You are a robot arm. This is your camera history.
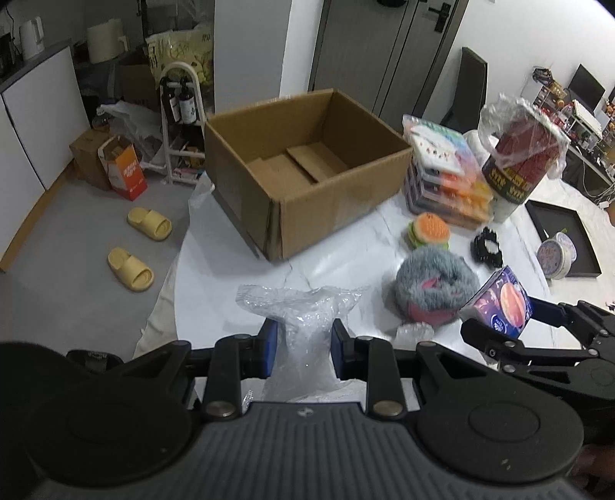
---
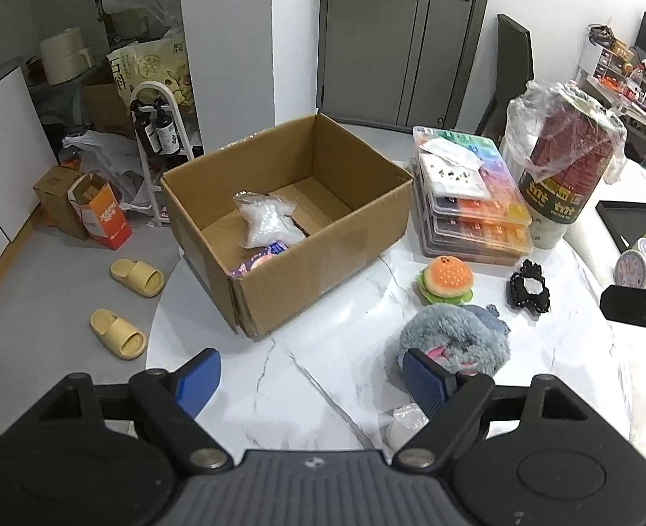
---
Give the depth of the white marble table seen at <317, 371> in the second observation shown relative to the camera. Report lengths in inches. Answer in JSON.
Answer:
{"answer_in": 12.0}
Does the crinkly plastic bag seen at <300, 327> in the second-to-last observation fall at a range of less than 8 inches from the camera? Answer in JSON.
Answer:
{"answer": true}
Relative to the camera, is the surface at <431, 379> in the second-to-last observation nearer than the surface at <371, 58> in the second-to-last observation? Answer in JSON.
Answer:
{"answer": true}
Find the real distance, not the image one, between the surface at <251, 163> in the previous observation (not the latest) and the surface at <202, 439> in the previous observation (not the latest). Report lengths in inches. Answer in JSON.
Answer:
{"answer_in": 14.4}
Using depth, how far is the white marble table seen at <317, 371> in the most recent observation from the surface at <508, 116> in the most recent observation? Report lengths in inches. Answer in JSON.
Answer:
{"answer_in": 14.7}
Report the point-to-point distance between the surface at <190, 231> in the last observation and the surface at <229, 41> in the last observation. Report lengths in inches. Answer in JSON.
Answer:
{"answer_in": 29.3}
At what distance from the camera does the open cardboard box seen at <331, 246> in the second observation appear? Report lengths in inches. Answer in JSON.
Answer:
{"answer_in": 11.6}
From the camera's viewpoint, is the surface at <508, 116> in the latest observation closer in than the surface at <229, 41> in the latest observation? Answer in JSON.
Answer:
{"answer": true}
